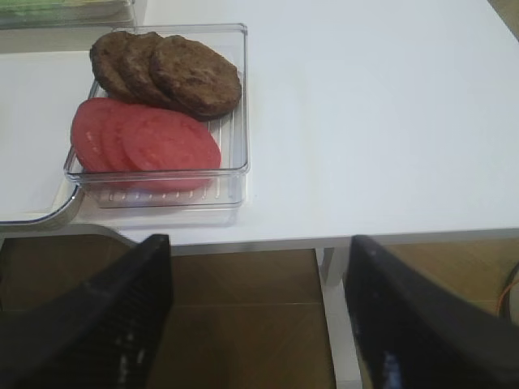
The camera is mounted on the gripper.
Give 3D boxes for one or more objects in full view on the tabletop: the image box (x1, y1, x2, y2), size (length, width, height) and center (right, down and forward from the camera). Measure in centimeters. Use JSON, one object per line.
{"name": "clear plastic bin", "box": [64, 24, 249, 207], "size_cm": [19.2, 13.3, 5.2], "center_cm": [-7.7, -7.7, 35.6]}

